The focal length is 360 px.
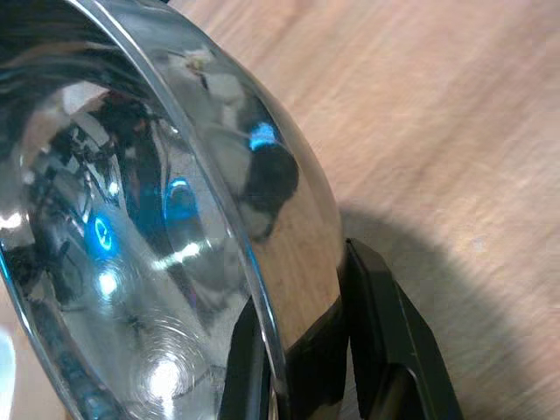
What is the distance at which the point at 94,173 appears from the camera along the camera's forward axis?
16.1cm

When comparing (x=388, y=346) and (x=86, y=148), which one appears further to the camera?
(x=86, y=148)

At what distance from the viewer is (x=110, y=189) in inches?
6.35

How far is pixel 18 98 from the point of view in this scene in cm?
13.0

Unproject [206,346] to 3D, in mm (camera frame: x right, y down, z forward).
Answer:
(-32, 61, 150)

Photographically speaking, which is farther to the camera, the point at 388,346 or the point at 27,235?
the point at 27,235

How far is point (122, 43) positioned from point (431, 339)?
79 mm

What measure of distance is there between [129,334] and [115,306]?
15mm

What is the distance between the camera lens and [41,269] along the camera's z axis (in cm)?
16.9

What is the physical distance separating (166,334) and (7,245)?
8.3 cm

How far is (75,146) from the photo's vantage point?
0.16 m

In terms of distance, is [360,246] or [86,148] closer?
[360,246]

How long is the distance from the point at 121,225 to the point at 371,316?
5.28 inches

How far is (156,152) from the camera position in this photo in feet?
0.45

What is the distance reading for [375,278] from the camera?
0.07 meters

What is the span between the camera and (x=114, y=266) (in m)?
0.17

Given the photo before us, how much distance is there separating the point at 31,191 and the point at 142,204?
0.164 feet

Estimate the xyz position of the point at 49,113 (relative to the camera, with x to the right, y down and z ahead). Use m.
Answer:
(-0.097, -0.038, 0.147)

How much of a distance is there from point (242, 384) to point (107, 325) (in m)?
0.13

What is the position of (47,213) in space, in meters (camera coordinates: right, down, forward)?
(-0.111, 0.004, 0.167)

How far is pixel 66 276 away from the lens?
0.17m
